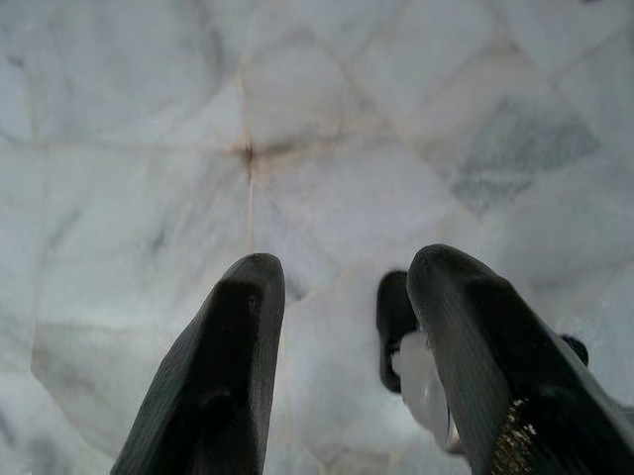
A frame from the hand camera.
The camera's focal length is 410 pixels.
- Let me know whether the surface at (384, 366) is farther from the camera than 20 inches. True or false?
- true
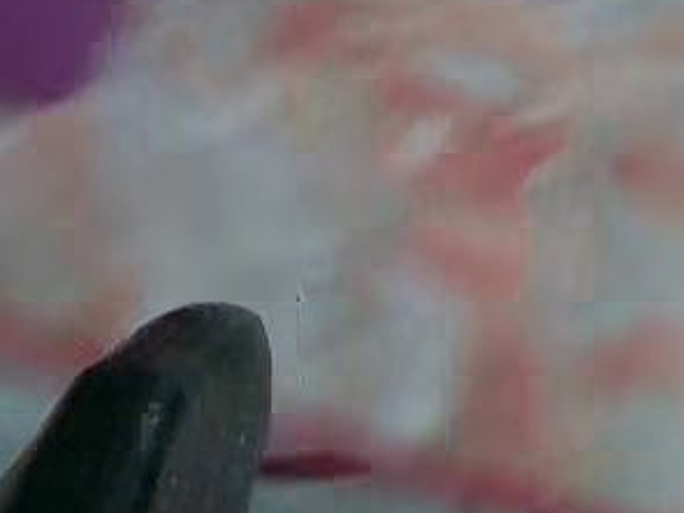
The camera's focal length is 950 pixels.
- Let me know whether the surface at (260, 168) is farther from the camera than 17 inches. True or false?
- false
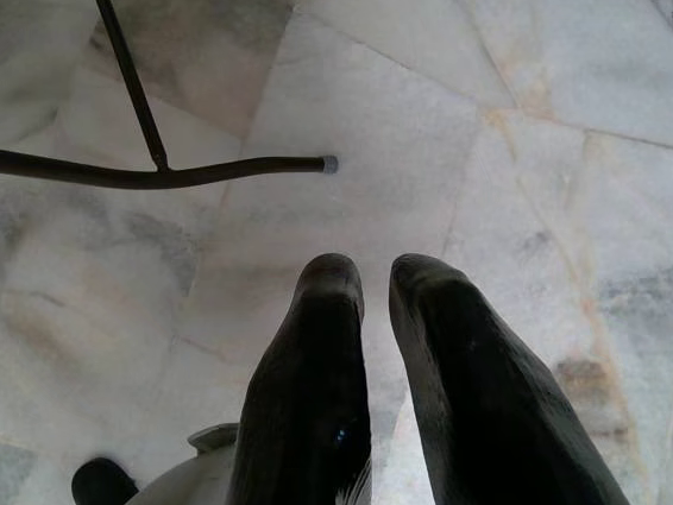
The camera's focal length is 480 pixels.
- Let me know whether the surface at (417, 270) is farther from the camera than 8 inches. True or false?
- false
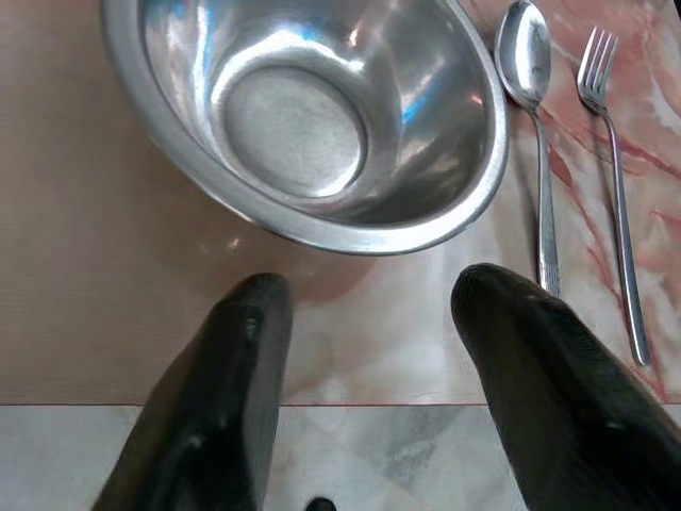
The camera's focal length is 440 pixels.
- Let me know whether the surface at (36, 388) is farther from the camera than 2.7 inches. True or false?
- true
